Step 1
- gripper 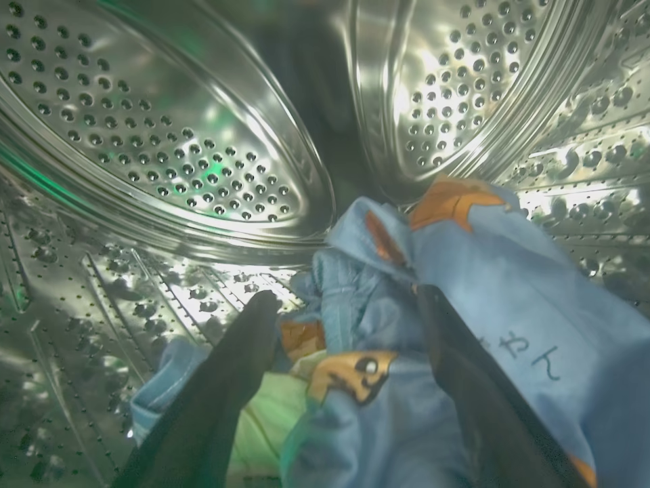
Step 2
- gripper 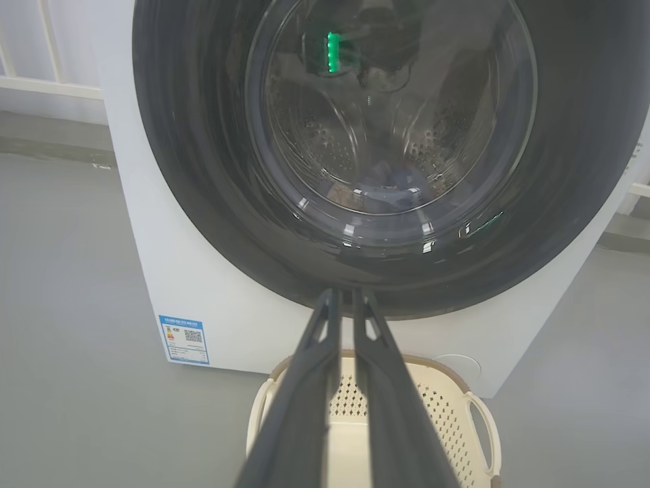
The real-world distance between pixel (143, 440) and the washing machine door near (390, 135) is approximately 21.9 in.
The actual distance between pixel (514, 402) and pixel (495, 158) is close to 20.2 in.
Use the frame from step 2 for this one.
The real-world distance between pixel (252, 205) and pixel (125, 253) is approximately 25.3 in.
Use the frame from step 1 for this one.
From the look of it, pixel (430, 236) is 5.2 in from the camera.
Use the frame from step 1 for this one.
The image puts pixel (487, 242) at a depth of 4.8 in.
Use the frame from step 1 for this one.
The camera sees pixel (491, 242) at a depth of 4.9 in.
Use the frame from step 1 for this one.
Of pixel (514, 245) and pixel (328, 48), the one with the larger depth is pixel (328, 48).
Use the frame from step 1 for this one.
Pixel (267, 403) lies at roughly 5.3 in from the camera.
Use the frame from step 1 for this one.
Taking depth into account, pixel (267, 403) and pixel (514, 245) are 4.7 in apart.
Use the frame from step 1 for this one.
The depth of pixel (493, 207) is 5.4 in.
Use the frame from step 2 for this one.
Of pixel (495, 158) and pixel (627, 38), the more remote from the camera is pixel (495, 158).
